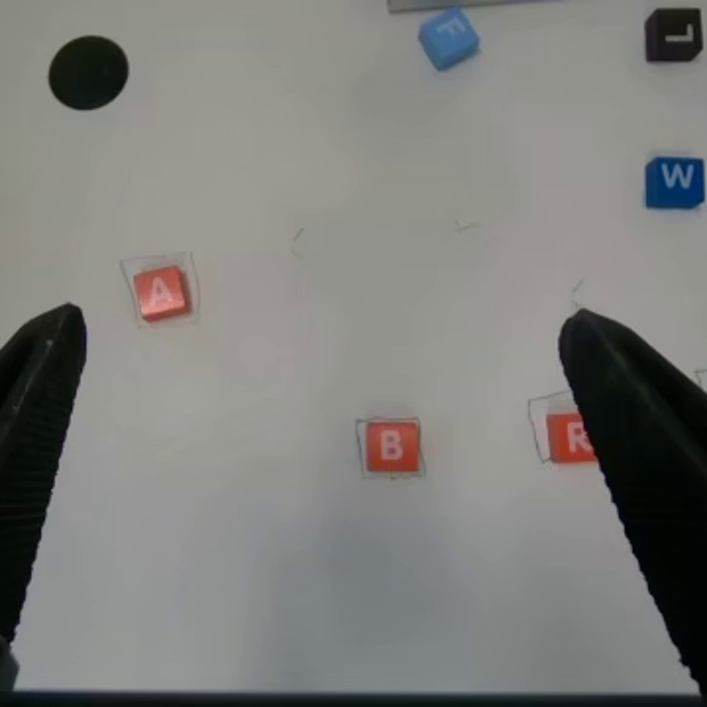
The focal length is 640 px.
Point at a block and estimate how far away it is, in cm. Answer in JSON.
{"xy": [676, 32], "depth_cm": 41.6}
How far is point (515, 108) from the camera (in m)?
0.43
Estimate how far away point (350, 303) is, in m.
0.42
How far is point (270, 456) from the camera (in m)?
0.41
